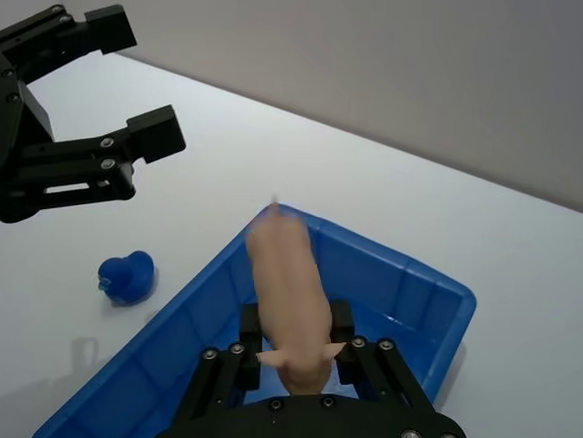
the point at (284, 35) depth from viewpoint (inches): 19.9
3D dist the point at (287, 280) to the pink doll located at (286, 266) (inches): 0.2
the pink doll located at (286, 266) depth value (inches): 6.1
